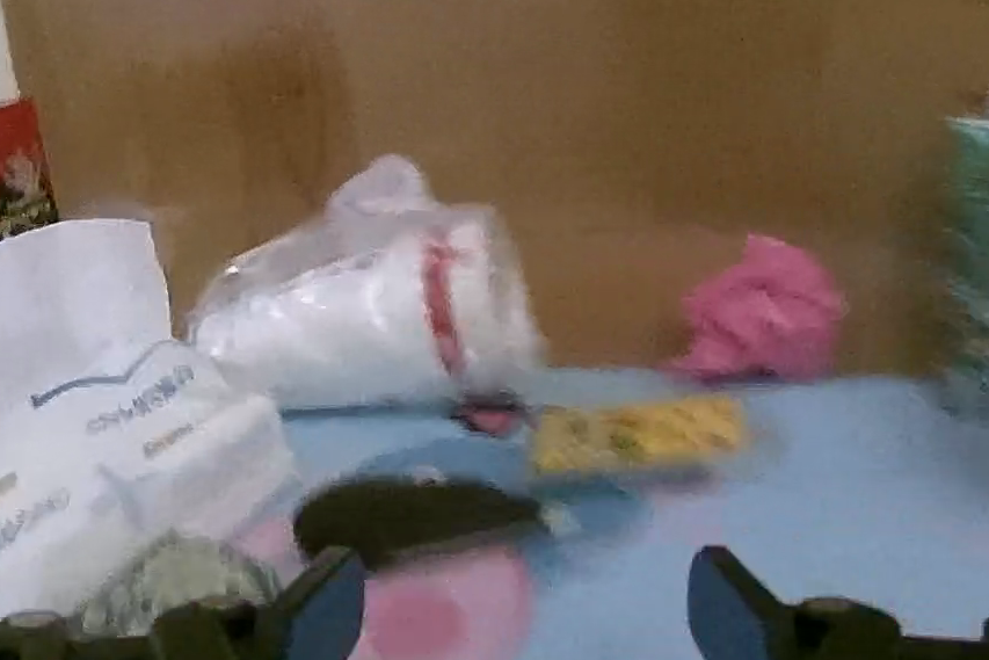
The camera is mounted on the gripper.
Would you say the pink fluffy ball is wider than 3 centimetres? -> yes
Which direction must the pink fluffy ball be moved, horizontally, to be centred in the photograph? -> left
